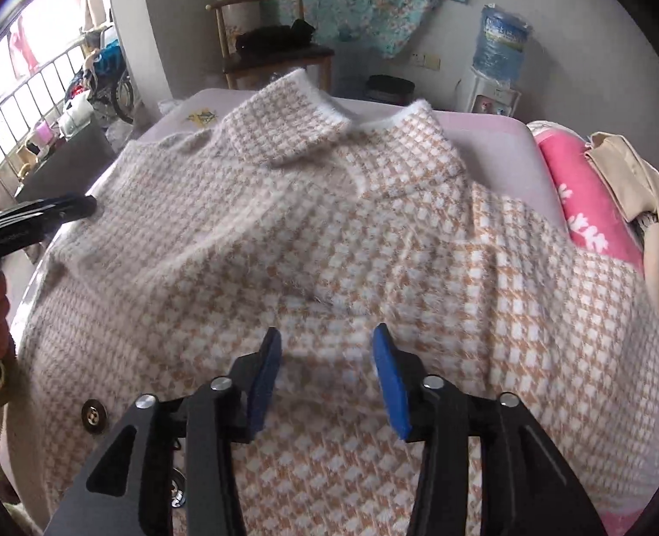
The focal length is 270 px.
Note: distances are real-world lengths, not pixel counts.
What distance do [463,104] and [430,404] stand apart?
1.572 metres

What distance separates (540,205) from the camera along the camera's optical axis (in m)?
0.190

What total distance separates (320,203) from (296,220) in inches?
0.92

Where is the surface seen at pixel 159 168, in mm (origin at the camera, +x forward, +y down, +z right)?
(221, -104, -177)

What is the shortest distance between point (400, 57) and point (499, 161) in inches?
54.97

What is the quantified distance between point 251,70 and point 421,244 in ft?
3.161

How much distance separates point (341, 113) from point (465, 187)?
0.147 metres

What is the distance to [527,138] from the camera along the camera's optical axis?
246 mm

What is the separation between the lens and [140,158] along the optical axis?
23.5 centimetres

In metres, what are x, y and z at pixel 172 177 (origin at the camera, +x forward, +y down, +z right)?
(0.216, -0.089, -0.153)

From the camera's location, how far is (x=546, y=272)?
13.8 cm

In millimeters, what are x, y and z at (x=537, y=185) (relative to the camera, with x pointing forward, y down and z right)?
(203, -85, 217)

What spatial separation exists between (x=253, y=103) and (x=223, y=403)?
0.287 m

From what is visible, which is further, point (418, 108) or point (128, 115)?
point (128, 115)

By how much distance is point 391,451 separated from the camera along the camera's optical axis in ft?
0.337

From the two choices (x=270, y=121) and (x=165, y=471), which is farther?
(x=270, y=121)

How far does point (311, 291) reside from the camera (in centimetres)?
14.9

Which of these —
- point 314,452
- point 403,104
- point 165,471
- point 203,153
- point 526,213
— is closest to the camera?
point 165,471

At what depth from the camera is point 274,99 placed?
243 mm

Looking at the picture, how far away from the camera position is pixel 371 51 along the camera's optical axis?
1090mm

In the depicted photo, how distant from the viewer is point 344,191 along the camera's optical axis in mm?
193

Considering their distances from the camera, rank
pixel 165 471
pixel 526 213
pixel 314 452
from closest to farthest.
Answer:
pixel 165 471, pixel 314 452, pixel 526 213

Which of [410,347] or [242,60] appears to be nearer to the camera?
[410,347]
